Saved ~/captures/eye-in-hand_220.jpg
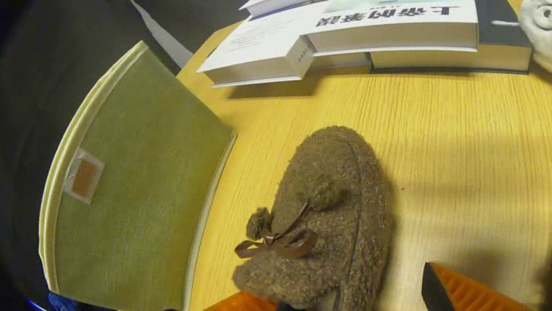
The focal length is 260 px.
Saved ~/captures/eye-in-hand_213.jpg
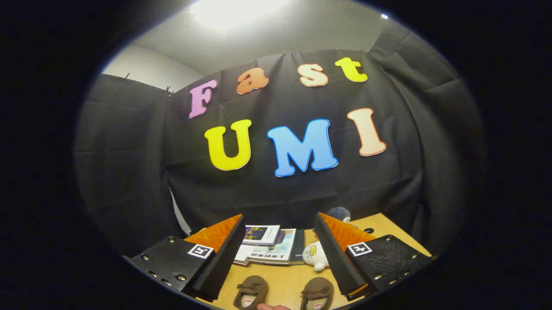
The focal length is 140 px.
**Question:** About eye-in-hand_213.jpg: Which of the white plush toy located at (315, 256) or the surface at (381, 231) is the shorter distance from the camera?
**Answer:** The white plush toy located at (315, 256).

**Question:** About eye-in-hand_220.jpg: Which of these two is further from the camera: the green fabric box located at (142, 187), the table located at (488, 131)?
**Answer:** The green fabric box.

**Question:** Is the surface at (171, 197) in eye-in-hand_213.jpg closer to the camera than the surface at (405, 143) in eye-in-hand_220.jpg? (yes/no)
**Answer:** No.

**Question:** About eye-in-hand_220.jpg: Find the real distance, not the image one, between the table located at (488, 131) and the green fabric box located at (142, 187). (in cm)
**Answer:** 30.8 cm.

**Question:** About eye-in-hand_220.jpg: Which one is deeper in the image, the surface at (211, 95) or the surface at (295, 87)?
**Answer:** The surface at (211, 95).

